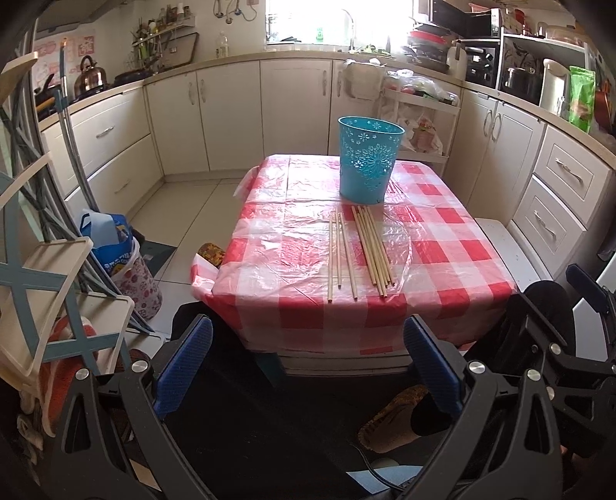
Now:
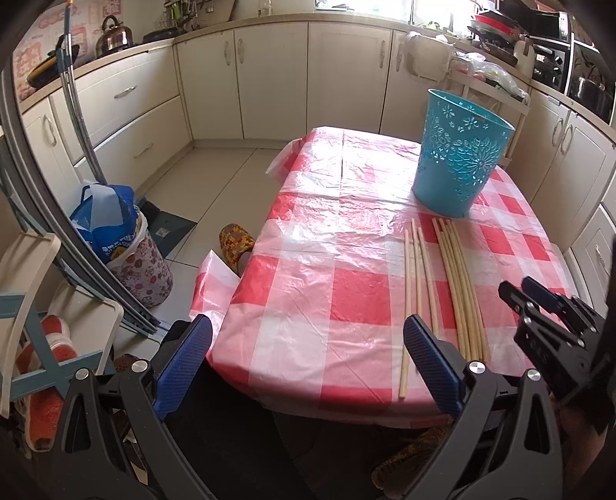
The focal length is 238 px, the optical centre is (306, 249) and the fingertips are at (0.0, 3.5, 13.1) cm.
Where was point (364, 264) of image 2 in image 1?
[301, 236]
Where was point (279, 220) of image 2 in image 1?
[246, 218]
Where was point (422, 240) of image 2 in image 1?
[342, 220]
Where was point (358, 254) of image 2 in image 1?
[297, 231]
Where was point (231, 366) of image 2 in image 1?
[224, 294]
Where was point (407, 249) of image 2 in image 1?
[331, 226]
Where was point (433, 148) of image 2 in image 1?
[345, 159]
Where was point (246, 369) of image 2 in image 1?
[233, 294]
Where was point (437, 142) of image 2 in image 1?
[346, 154]
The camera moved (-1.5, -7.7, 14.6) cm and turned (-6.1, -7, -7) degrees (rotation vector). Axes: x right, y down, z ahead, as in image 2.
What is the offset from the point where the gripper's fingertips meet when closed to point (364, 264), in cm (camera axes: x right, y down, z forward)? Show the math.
Match in image 1: (301, 236)
Lens distortion: small
With the camera's turn undone = (301, 236) rotated by (6.1, 7, 7) degrees = (333, 212)
Disparity in y = 212 - 264 = -52 px
Pixels from centre = 212 - 249 = -37 px
Depth = (focal length · move down - pixels from centre · move ahead) / disparity = (238 · (-7.7) - (-37) · 14.6) / (-52) = (-1832.6 - (-540.2)) / (-52) = -1292.4 / (-52) = 24.9 cm
Right of the camera ≈ 6.2 cm
Down from the camera ≈ 1.5 cm
Offset = (right, down, depth) - fingertips = (6.2, 1.5, 24.9) - (0.0, 3.5, 13.1) = (6.2, -2.0, 11.8) cm
Between the fingers? no
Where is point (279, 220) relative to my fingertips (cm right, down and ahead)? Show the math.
Match in image 1: (246, 218)
Lens distortion: small
With the camera's turn undone = (246, 218) rotated by (6.1, 7, 7) degrees = (281, 187)
Disparity in y = 187 - 220 = -33 px
Pixels from centre = 187 - 249 = -62 px
Depth = (focal length · move down - pixels from centre · move ahead) / disparity = (238 · (-7.7) - (-62) · 14.6) / (-33) = (-1832.6 - (-905.2)) / (-33) = -927.4 / (-33) = 28.1 cm
Right of the camera = (x - centre x) · depth / focal length = (279 - 306) · 28.1 / 238 = -3.2 cm
Down from the camera = (y - centre y) · depth / focal length = (220 - 249) · 28.1 / 238 = -3.4 cm
Offset = (right, down, depth) - fingertips = (-3.2, -3.4, 28.1) - (0.0, 3.5, 13.1) = (-3.2, -6.9, 15.0) cm
Between the fingers? no
